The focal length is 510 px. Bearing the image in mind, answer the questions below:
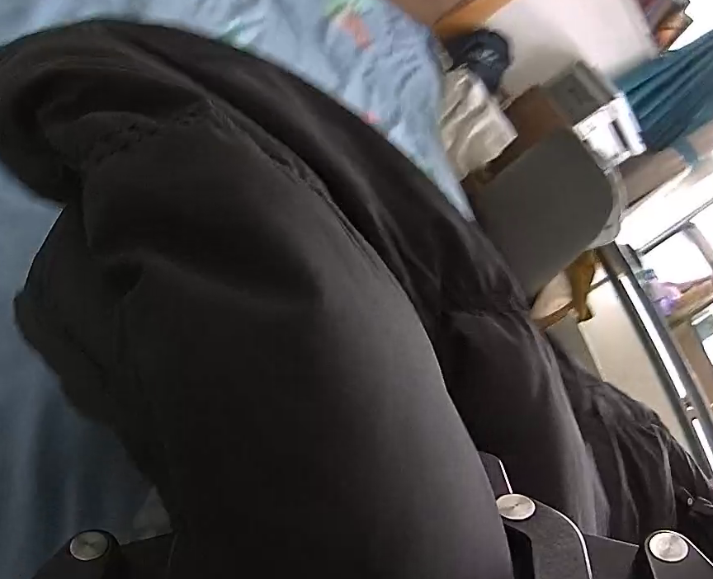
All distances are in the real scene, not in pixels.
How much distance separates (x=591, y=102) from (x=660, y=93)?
1.705 ft

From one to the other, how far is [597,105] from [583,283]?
0.77m

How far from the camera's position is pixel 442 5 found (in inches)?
61.86

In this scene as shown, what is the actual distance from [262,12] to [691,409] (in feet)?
5.28

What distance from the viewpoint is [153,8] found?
568 mm

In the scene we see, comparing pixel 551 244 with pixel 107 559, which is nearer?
pixel 107 559

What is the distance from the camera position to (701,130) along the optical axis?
6.330 ft

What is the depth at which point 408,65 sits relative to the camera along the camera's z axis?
1.36 m

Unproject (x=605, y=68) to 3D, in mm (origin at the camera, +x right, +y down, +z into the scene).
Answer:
(1112, -992, 1930)

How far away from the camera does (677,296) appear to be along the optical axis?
1733 mm

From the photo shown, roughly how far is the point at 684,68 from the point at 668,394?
5.075 feet

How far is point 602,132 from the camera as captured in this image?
1.85 metres

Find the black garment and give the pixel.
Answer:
(285, 334)

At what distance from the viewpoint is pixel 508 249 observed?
1.58 meters

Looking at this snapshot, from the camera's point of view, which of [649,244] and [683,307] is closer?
[683,307]

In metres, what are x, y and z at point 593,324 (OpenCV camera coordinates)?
(1.070, 0.163, 2.117)

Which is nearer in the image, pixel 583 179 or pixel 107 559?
pixel 107 559

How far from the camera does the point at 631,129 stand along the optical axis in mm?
1854
